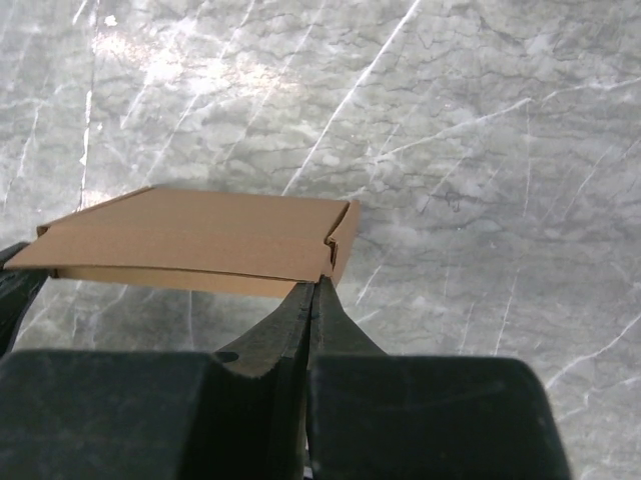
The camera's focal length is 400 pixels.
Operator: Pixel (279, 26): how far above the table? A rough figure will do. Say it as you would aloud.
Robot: Zero centimetres.
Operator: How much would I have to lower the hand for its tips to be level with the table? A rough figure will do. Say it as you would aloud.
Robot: Ten centimetres.
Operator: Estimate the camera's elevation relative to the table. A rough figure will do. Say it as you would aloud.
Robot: Twenty-four centimetres.
